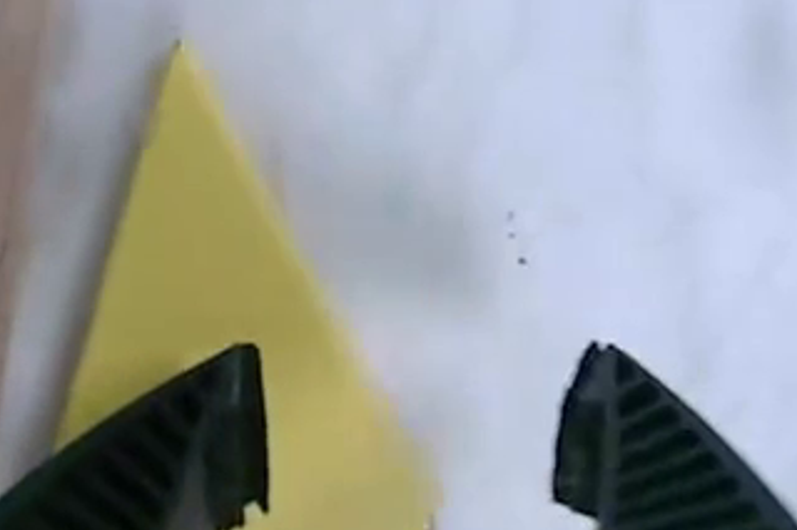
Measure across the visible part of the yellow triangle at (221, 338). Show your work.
Real size ≈ 4.0 cm
Endpoints: (55, 435), (318, 283)
Apparent size = sqrt((318 - 55)^2 + (435 - 283)^2) = 304 px
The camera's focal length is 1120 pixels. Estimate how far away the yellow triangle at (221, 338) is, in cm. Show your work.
Depth = focal length * real size / apparent size = 1120 * 4.0 / 304 = 14.7 cm
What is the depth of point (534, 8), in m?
0.137
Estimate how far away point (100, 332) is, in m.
0.140
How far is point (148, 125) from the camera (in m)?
0.136
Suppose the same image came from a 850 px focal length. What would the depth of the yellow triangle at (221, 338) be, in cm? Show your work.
Depth = focal length * real size / apparent size = 850 * 4.0 / 304 = 11.2 cm
